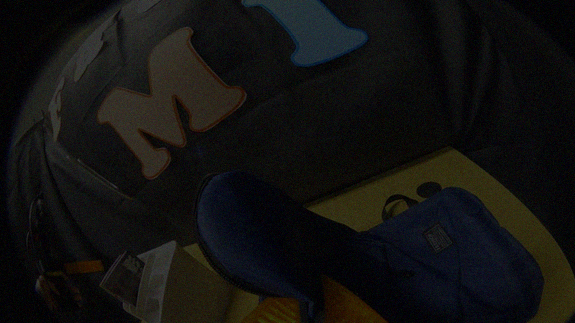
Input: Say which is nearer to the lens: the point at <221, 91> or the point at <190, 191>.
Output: the point at <221, 91>
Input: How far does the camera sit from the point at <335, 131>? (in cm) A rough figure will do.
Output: ~39 cm
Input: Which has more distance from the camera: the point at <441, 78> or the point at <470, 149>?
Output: the point at <470, 149>
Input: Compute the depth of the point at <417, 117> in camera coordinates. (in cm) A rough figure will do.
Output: ~36 cm
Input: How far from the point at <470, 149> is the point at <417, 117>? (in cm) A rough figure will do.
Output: ~19 cm
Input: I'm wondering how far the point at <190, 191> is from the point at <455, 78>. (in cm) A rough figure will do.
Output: ~69 cm
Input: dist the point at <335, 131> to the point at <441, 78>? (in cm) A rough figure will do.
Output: ~27 cm
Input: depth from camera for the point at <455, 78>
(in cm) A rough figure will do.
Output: ~29 cm
